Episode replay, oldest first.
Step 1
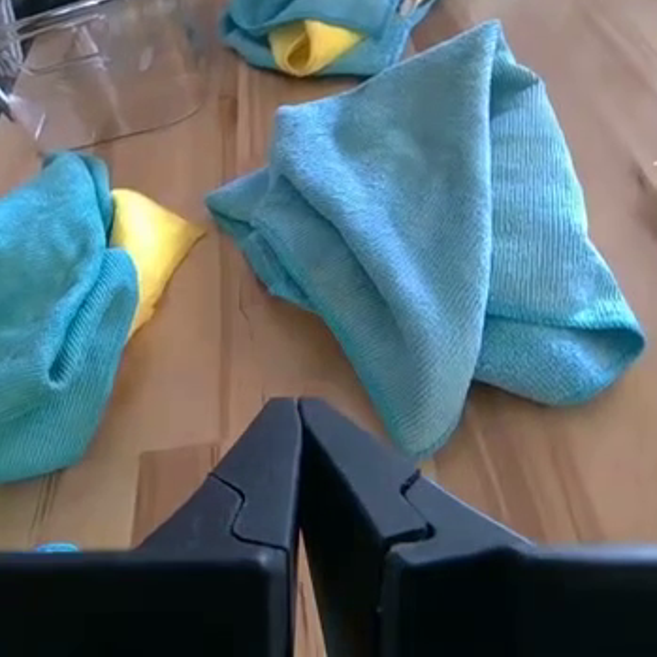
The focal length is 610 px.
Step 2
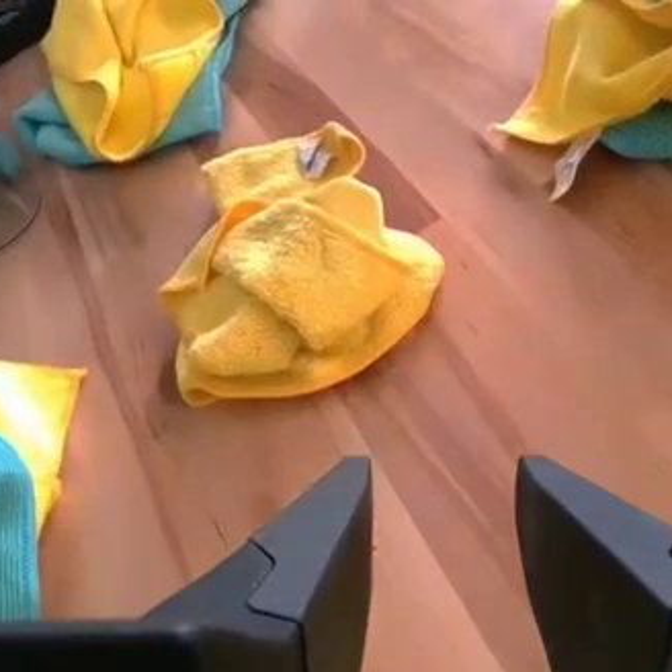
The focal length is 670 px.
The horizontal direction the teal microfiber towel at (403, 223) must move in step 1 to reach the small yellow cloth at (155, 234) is left.
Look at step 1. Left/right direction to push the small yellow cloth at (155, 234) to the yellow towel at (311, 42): right.
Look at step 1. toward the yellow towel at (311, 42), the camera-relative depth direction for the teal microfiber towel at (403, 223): farther
